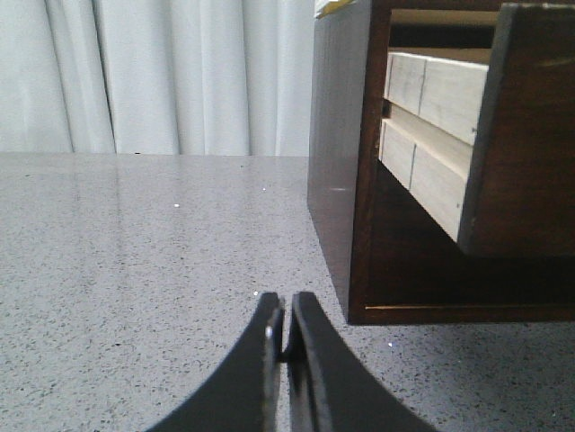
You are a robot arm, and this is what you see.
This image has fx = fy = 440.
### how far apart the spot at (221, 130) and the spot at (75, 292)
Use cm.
approximately 45.5 centimetres

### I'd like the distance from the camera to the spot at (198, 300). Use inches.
approximately 13.0 inches

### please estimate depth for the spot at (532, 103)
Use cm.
approximately 13.4 centimetres

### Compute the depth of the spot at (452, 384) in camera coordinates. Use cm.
approximately 25.1 centimetres

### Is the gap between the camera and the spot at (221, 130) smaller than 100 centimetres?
yes

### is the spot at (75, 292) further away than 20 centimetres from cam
yes

